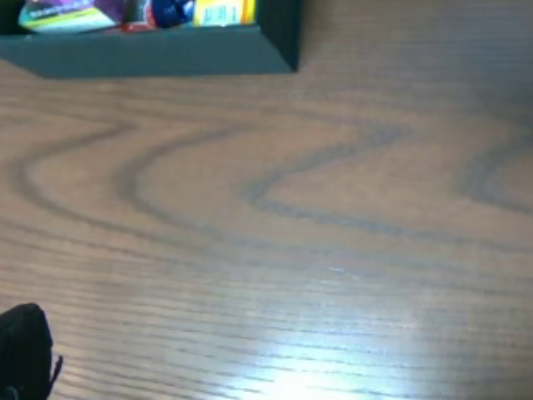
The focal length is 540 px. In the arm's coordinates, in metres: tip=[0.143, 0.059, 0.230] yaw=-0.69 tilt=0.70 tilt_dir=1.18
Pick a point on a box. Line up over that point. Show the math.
Box: at (248, 48)
Going straight down, the gripper lands at: (402, 297)
Gap right in the image ≈ -0.088 m
Gap up in the image ≈ 0.150 m
Image right, in the arm's axes = (cos(yaw), sin(yaw)) = (cos(-0.69), sin(-0.69)) = (0.771, -0.637)
Image up, in the arm's axes = (-sin(yaw), cos(yaw)) = (0.637, 0.771)
Move = gap right × image right + gap up × image up = -0.088 × (0.771, -0.637) + 0.150 × (0.637, 0.771) = (0.028, 0.172) m
New position = tip + move = (0.143, 0.059) + (0.028, 0.172) = (0.171, 0.231) m
Length of the move = √(0.028² + 0.172²) = 0.174 m
Lined up before moving (within 0.02 m)? 0.174 ≥ 0.02, so no
